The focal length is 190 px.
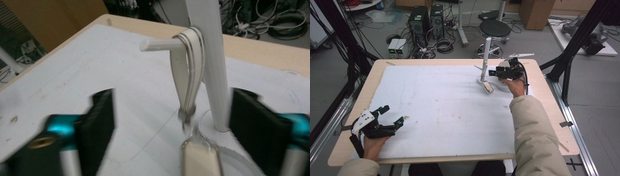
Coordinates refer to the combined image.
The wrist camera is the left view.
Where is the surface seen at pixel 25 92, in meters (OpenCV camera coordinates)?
(-0.328, 0.011, 0.467)

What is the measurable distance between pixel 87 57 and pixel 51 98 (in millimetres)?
137

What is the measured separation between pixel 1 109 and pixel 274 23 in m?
1.59

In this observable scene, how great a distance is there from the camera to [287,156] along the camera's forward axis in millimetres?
69

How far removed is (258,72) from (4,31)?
3.22m

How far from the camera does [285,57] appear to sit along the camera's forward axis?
0.29 meters

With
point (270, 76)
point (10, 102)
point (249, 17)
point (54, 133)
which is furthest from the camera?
point (249, 17)

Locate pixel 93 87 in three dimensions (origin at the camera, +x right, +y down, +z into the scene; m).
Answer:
(-0.127, -0.001, 0.383)

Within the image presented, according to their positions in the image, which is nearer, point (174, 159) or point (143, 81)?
point (174, 159)

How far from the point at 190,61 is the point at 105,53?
379 millimetres

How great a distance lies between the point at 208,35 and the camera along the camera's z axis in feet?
0.43

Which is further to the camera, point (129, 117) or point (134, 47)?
point (134, 47)

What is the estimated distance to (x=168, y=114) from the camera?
0.890ft

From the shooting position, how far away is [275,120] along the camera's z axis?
0.07 metres

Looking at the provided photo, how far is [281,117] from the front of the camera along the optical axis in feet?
0.24

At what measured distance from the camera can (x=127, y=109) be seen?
0.31 m

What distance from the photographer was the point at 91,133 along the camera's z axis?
0.07 meters
